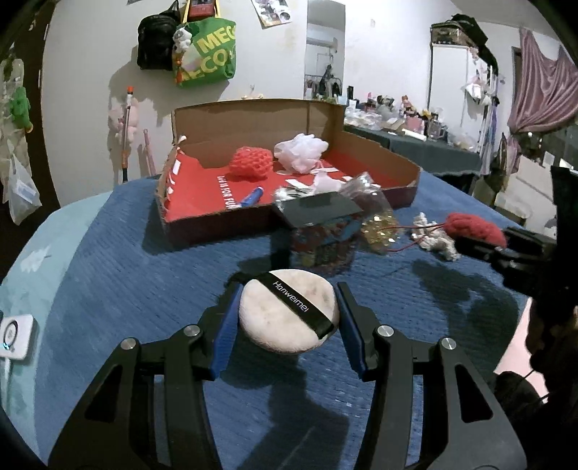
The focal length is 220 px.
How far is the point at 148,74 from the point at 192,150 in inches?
38.78

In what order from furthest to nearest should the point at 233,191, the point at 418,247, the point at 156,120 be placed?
1. the point at 156,120
2. the point at 233,191
3. the point at 418,247

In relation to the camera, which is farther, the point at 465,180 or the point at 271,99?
the point at 465,180

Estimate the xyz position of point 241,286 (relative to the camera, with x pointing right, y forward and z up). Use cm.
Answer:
(-2.5, 11.7, -3.0)

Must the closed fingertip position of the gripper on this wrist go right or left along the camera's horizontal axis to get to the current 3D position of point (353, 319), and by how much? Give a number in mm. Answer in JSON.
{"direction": "right", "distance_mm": 28}

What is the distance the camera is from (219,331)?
0.078 m

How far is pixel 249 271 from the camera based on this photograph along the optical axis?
0.201 meters

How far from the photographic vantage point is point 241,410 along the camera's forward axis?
0.098 m

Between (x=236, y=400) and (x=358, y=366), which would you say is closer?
(x=358, y=366)

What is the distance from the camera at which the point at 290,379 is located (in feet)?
0.389

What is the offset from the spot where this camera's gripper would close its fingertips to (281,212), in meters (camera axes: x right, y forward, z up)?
(-0.004, 0.036, 0.048)

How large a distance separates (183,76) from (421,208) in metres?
1.141

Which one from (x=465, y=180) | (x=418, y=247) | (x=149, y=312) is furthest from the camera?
(x=465, y=180)

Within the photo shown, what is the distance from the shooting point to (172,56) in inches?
28.62

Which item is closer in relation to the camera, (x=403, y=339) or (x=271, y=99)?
(x=403, y=339)

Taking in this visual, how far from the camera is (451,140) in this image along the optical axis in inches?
49.06

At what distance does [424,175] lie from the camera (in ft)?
1.615

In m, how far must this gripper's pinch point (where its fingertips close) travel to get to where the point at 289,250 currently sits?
0.038

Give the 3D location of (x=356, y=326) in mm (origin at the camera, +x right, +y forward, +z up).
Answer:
(28, 82, -39)

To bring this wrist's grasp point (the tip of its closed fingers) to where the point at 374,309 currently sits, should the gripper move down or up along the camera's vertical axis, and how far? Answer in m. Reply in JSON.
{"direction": "down", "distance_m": 0.031}

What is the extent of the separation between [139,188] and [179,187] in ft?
0.513

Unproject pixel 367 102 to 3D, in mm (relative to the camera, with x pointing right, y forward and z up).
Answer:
(535, 1241, 852)

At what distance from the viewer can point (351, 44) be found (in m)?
1.104

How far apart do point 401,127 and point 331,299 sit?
1.307m

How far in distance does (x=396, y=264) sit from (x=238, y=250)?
16.9 centimetres

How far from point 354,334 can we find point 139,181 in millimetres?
490

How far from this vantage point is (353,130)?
103.5 cm
